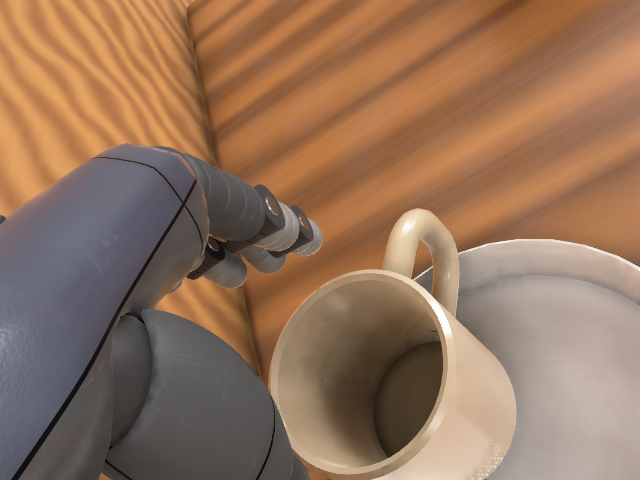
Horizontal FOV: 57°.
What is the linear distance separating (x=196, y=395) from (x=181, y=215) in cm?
4.1

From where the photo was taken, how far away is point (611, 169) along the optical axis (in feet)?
0.961

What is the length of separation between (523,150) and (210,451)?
0.273 metres

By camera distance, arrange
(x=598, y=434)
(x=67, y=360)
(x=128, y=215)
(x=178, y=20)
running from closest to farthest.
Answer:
1. (x=67, y=360)
2. (x=128, y=215)
3. (x=598, y=434)
4. (x=178, y=20)

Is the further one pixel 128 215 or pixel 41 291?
pixel 128 215

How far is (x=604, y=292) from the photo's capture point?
263 mm

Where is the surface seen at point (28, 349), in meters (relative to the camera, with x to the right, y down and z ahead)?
(-0.038, 0.014, 0.077)

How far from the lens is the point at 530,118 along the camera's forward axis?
0.330 metres

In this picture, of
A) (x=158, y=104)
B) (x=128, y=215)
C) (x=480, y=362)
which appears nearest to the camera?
(x=128, y=215)

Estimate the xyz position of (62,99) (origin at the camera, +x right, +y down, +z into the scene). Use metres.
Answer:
(-0.149, -0.081, 0.342)

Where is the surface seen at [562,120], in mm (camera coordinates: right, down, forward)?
(131, -64, 319)

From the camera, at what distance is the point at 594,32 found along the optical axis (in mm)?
330

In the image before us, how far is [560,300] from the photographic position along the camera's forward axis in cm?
27.5

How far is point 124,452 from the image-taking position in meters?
0.094

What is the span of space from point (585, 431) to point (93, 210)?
0.226 meters

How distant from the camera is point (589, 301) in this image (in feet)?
0.875

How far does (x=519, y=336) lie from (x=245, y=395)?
20.6cm

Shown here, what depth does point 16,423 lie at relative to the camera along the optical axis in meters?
0.072

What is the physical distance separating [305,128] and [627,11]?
21.1 cm

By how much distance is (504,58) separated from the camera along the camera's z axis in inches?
14.04

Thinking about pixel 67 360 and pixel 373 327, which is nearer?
pixel 67 360

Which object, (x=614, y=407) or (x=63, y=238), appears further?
(x=614, y=407)

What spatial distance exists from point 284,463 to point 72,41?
1.170 feet
